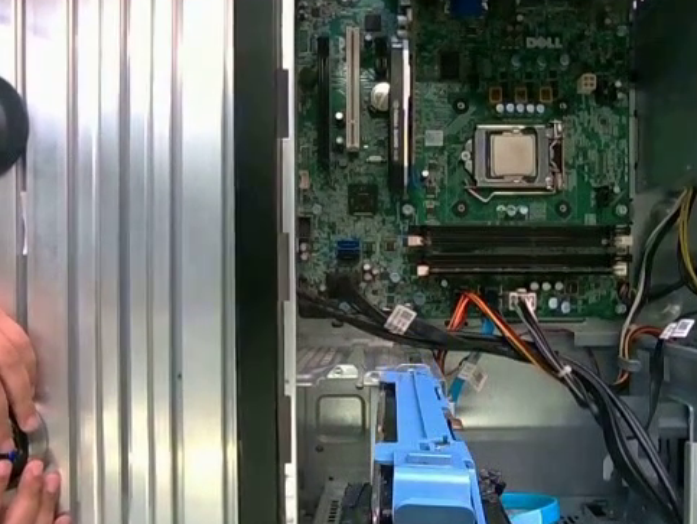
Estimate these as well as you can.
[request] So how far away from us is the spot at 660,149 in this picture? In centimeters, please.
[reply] The camera is 38.1 cm from the spot at 660,149.
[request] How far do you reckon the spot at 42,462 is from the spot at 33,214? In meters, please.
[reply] I get 0.191 m.
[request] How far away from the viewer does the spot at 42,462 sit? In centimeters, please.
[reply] I'd say 44.6 cm.
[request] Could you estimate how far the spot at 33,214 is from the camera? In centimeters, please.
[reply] Approximately 45.2 cm.
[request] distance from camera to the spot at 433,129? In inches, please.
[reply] That's 16.4 in.
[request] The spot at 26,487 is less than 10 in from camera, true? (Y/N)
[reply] N
